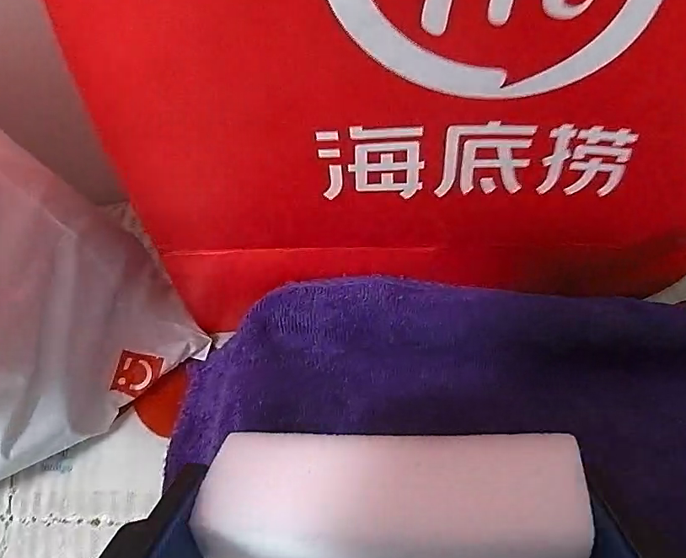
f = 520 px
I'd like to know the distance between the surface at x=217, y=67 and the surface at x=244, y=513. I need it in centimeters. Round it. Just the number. 10
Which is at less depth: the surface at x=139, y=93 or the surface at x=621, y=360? surface at x=139, y=93
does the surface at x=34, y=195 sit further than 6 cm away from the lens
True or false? True.
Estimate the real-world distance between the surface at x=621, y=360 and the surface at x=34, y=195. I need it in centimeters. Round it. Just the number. 23
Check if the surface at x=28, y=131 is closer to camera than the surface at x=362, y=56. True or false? False.
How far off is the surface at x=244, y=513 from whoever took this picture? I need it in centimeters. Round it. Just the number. 9
